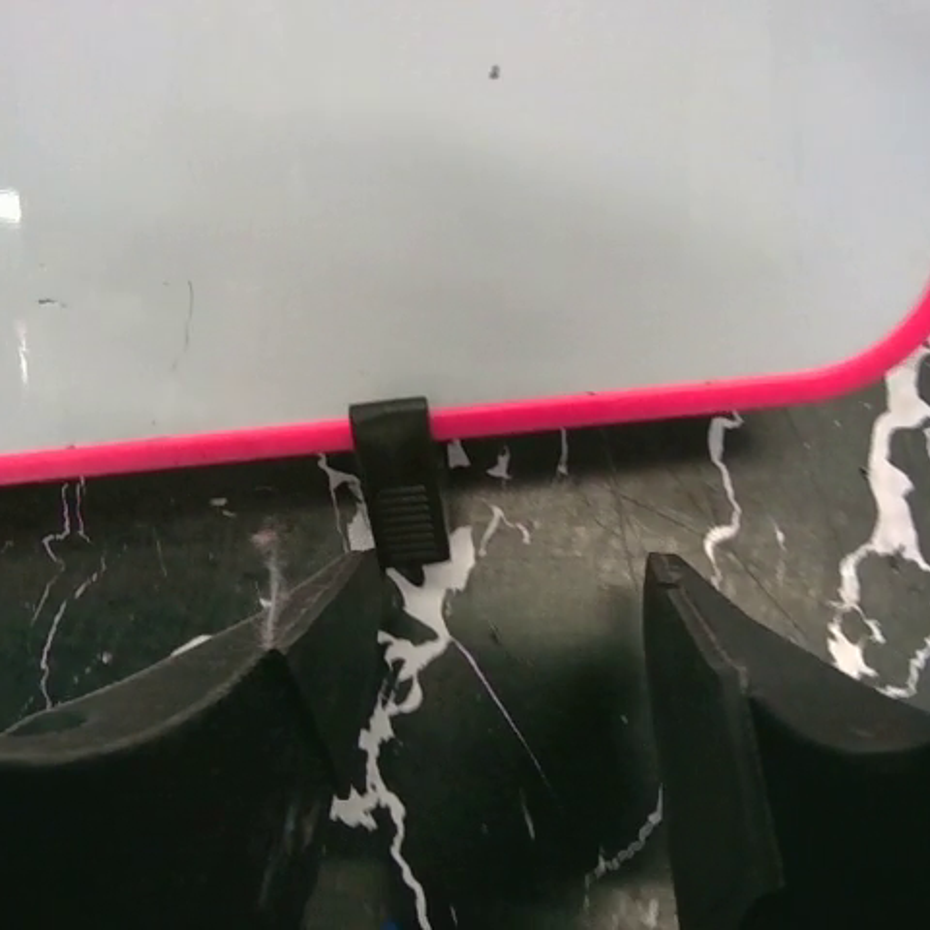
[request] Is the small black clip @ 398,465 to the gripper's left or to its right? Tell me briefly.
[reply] Hmm, left.
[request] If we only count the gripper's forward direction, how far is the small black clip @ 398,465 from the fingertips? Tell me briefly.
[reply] 1.3cm more.
